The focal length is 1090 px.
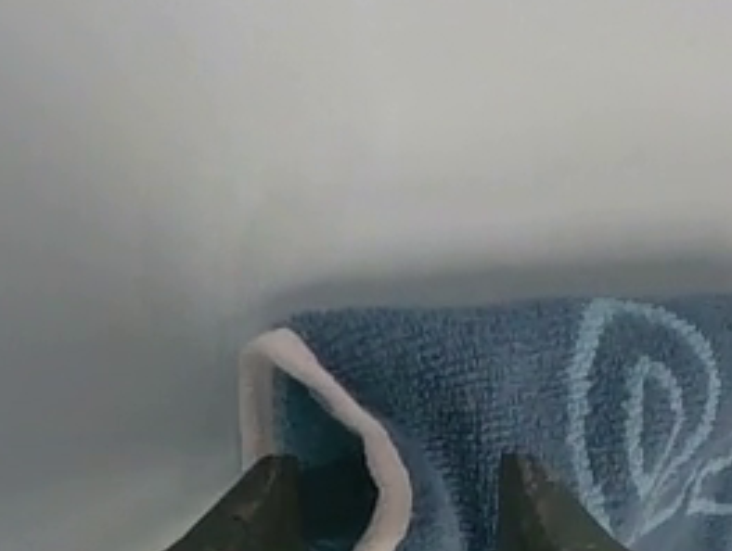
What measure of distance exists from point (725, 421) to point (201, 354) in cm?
11.3

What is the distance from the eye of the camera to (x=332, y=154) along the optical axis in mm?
159

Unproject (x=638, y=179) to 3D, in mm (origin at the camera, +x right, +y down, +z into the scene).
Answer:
(53, -19, 211)

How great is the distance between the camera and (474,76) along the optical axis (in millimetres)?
177

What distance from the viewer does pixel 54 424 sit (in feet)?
0.44

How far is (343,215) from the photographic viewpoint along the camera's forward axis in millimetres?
161

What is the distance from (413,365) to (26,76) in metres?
0.07

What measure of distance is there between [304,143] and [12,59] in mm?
43

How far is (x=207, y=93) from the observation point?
143 mm

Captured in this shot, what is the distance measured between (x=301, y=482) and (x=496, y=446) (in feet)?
0.11

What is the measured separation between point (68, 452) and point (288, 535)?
2.9 cm

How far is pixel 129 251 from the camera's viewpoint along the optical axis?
0.453 ft

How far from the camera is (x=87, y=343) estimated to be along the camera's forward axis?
5.33 inches

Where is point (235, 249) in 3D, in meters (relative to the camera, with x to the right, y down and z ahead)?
(-0.017, -0.004, 0.149)

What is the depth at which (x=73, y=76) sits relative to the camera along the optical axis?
13.1cm

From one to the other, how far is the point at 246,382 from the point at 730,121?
13.3 centimetres

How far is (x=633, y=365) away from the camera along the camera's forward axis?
0.19 m

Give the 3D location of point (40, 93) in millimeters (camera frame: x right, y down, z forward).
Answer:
(-37, -21, 128)
